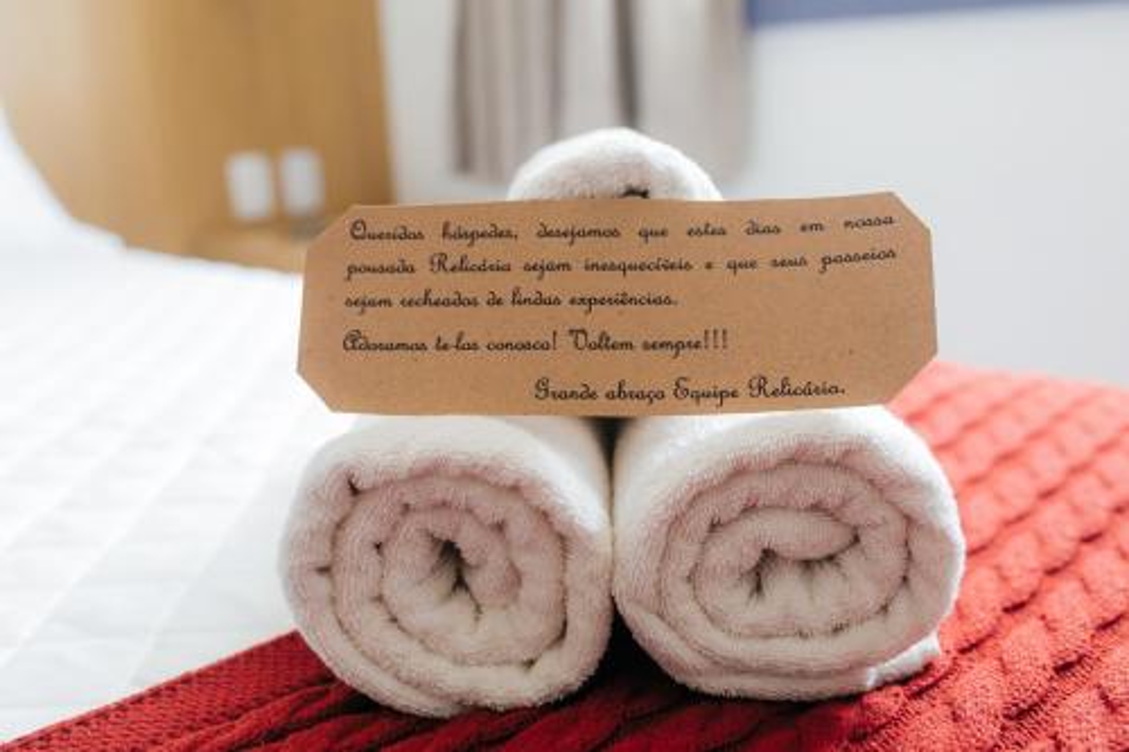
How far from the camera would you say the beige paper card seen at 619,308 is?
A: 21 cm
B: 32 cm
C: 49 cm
C
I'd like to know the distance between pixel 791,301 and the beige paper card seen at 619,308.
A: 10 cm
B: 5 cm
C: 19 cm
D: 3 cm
B
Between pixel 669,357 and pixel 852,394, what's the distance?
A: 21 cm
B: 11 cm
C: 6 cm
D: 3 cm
C
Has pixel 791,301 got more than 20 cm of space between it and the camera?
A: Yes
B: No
A
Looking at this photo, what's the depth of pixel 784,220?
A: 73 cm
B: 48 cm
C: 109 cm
B
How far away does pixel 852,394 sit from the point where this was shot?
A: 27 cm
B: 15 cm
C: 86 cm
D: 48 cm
D
